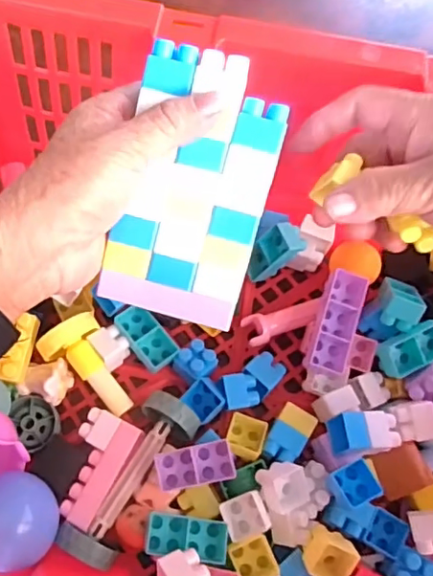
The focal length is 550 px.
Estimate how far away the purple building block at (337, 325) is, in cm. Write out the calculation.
Opposite edges: (350, 272), (324, 374)
Actual size across the view ≈ 7.4 cm
Size in the image = √((350 − 324)² + (374 − 272)²) = 105 px
Depth = focal length × actual size ÷ size in the image = 550 × 7.4 ÷ 105 = 38.8 cm
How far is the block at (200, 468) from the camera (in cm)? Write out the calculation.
Opposite edges: (155, 474), (233, 458)
Actual size across the view ≈ 5.1 cm
Size in the image = √((233 − 155)² + (474 − 458)²) = 80 px
Depth = focal length × actual size ÷ size in the image = 550 × 5.1 ÷ 80 = 35.1 cm
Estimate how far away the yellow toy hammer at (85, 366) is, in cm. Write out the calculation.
Opposite edges: (66, 319), (118, 417)
Actual size across the view ≈ 7.7 cm
Size in the image = √((118 − 66)² + (417 − 319)²) = 111 px
Depth = focal length × actual size ÷ size in the image = 550 × 7.7 ÷ 111 = 38.2 cm
